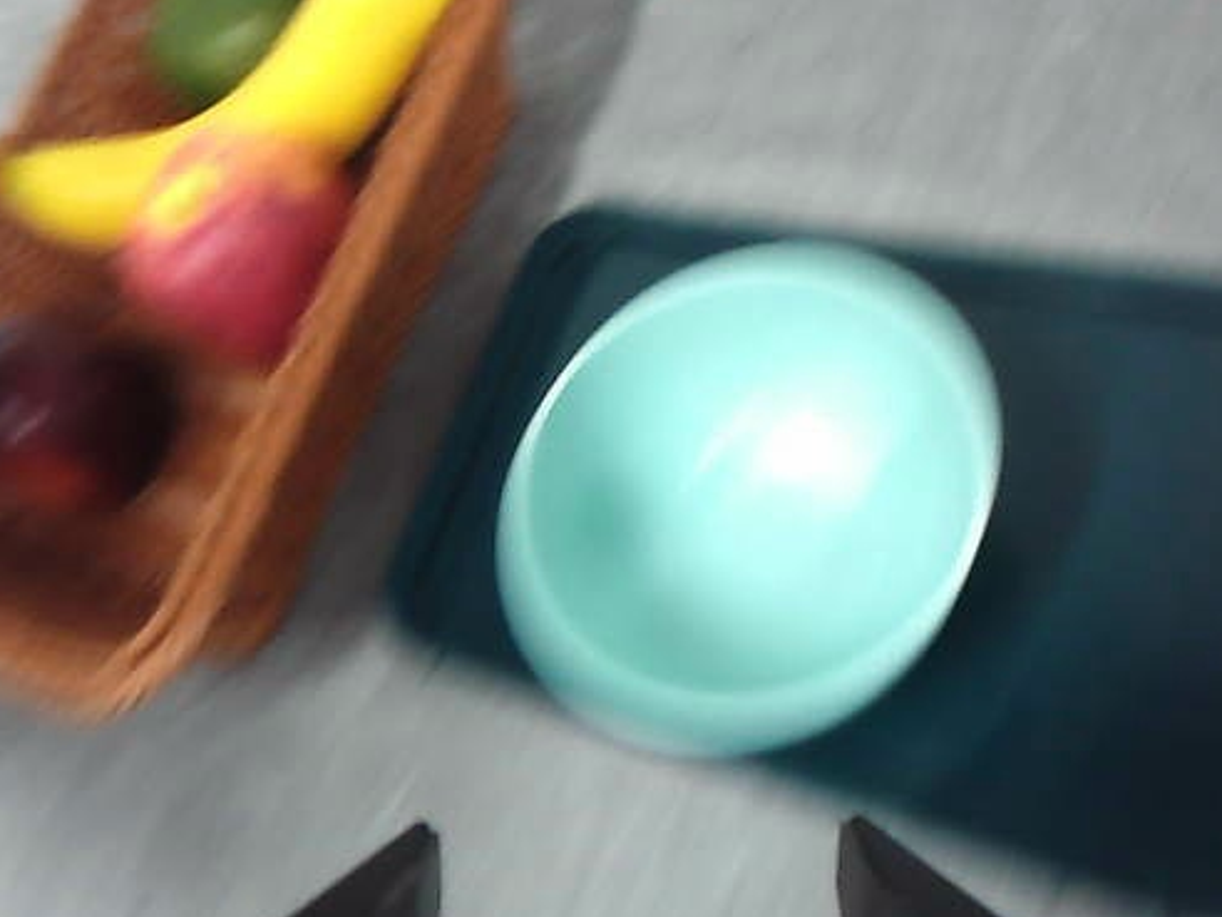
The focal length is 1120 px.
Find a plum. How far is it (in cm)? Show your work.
Position in the image: (63, 411)
Edges: (35, 506), (87, 335)
Apparent size = √((87 - 35)² + (506 - 335)²) = 179 px
Physical size ≈ 6.3 cm
Depth = focal length · physical size / apparent size = 1120 · 6.3 / 179 = 39.4 cm
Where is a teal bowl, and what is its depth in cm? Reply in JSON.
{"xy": [748, 493], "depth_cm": 32.5}
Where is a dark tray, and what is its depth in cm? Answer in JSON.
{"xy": [1128, 709], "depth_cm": 27.5}
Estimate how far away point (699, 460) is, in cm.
32.6
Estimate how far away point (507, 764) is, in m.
0.334
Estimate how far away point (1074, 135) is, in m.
0.338
